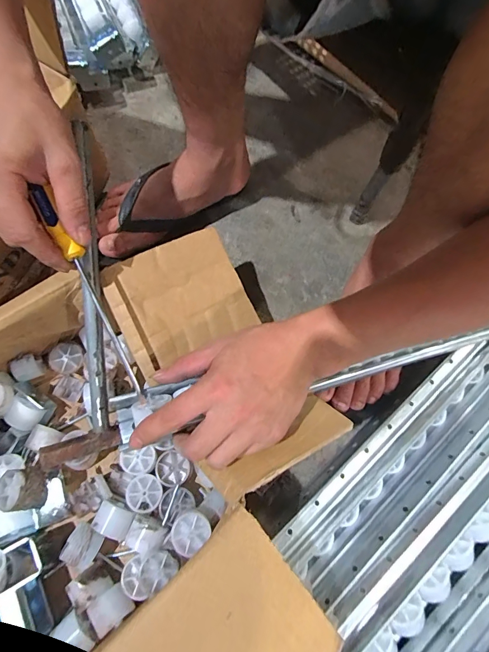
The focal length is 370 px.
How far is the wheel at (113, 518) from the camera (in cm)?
35.7
